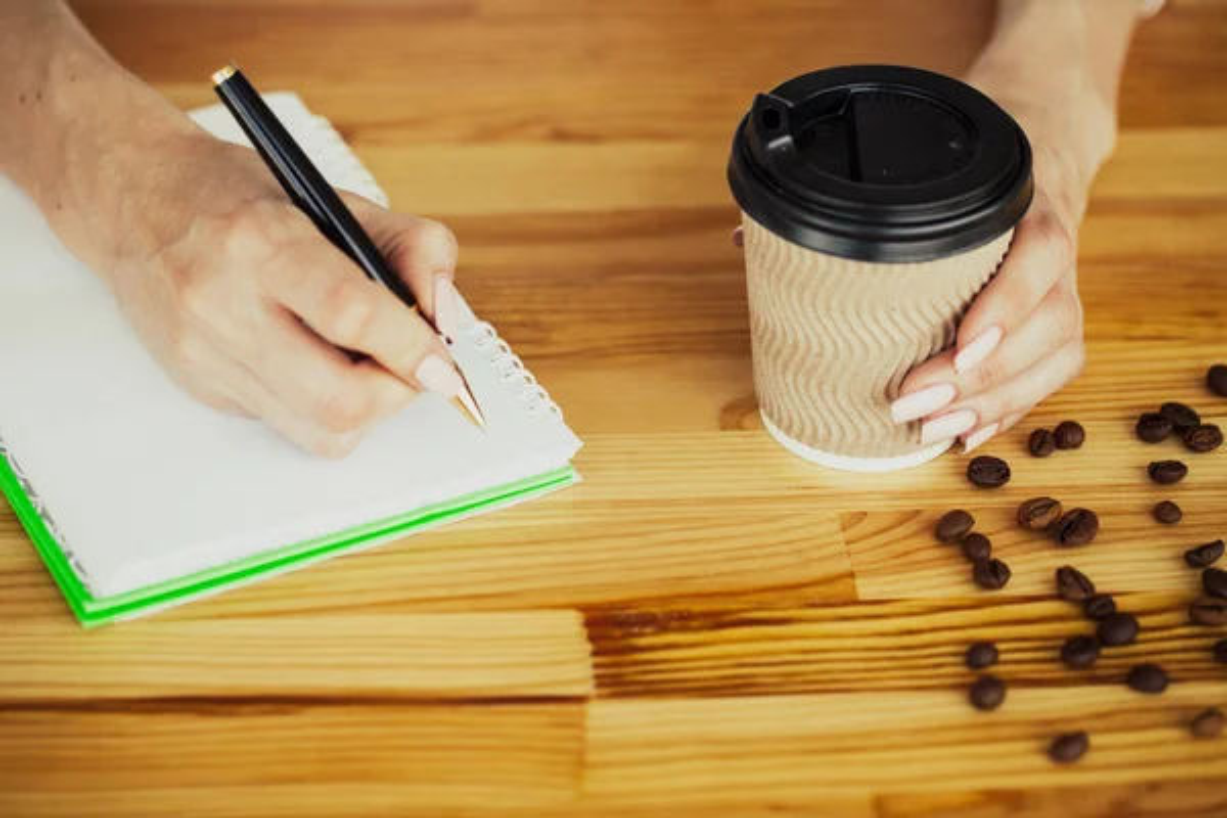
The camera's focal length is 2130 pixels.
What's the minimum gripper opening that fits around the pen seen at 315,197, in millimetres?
11 mm

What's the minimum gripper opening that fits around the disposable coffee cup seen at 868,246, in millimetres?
77 mm

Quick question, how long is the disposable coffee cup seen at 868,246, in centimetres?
12.1 cm

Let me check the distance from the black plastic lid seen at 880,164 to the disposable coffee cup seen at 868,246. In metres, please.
0.030 m

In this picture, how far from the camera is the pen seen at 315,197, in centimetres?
66.0 cm

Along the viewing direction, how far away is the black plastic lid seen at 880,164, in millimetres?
635 mm

